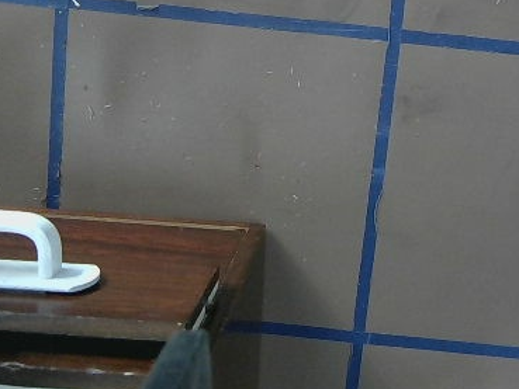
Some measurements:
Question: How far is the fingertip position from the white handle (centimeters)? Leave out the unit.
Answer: 28.5

